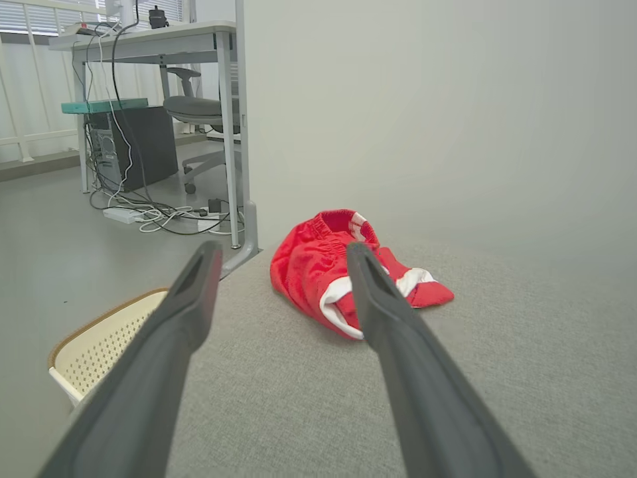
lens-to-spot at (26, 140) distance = 210.9 centimeters.
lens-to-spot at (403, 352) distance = 7.0 centimeters.
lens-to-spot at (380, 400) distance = 25.5 centimeters.
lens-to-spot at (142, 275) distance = 109.2 centimeters.
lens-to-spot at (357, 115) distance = 79.4 centimeters.
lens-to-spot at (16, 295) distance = 97.6 centimeters.
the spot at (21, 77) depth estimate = 197.3 centimeters.
